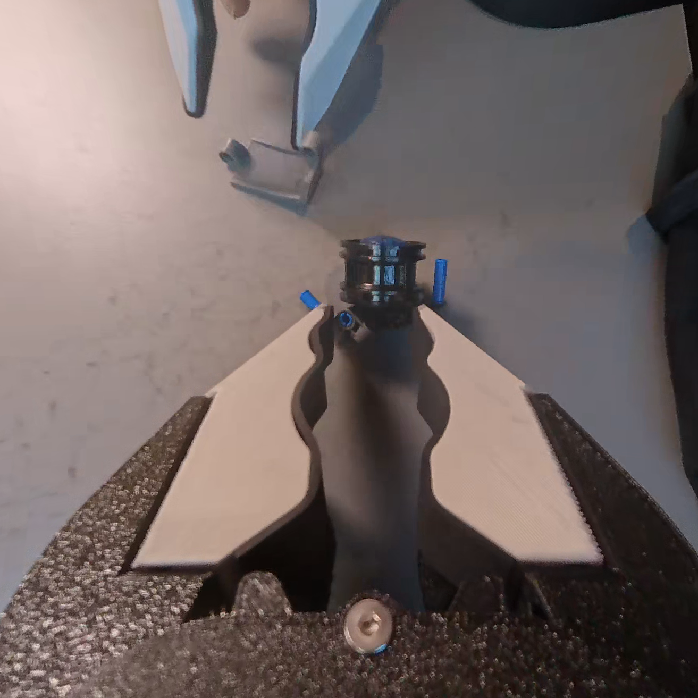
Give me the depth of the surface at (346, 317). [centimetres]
15.1 centimetres
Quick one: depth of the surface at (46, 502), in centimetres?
14.4 centimetres
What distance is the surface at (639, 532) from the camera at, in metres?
0.063 metres
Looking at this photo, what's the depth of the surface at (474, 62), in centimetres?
20.4 centimetres
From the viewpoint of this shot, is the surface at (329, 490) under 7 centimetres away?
nope
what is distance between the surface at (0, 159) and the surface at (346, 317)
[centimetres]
14.7 centimetres
